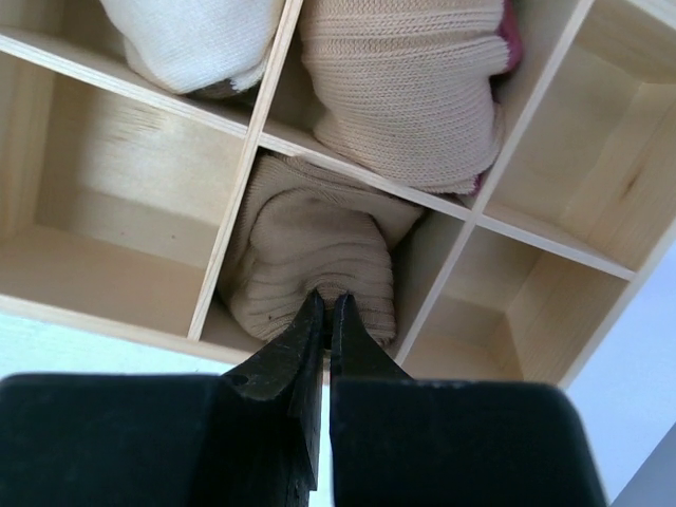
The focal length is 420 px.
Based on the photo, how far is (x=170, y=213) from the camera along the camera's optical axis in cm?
17.2

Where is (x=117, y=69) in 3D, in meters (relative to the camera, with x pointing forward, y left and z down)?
(0.122, 0.068, -0.054)

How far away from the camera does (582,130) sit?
0.590ft

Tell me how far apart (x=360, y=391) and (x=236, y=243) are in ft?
0.369

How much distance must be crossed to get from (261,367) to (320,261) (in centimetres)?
5.8

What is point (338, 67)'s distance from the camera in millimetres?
113

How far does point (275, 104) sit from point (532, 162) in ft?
0.372

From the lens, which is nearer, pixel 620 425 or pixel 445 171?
pixel 445 171

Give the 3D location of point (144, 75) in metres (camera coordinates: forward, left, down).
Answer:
(0.118, 0.058, -0.050)

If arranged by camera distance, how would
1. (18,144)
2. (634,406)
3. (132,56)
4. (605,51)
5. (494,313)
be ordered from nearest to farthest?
(132,56) → (18,144) → (605,51) → (494,313) → (634,406)

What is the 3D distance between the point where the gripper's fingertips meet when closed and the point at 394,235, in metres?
0.033

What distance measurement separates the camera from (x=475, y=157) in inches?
4.93

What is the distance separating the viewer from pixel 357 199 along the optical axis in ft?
0.436

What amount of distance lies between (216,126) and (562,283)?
0.158 m

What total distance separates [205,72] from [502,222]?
4.03 inches

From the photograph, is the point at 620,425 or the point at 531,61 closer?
the point at 531,61

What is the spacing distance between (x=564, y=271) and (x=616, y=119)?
0.230 feet

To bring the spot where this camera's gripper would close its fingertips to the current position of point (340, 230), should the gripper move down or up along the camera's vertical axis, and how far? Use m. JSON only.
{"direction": "up", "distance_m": 0.025}

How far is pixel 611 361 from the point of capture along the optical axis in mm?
244

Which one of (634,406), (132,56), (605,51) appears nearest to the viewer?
(132,56)

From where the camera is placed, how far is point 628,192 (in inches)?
6.53

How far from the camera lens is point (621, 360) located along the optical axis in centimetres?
24.4

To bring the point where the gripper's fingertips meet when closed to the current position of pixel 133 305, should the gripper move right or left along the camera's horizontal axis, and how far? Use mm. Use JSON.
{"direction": "left", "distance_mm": 69}

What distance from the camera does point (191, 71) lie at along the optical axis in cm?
10.8

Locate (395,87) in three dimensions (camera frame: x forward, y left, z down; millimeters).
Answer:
(116, -14, -46)

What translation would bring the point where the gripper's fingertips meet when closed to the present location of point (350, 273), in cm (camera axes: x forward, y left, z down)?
(-1.0, -0.6, -1.1)

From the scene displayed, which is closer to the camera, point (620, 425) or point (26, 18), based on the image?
point (26, 18)
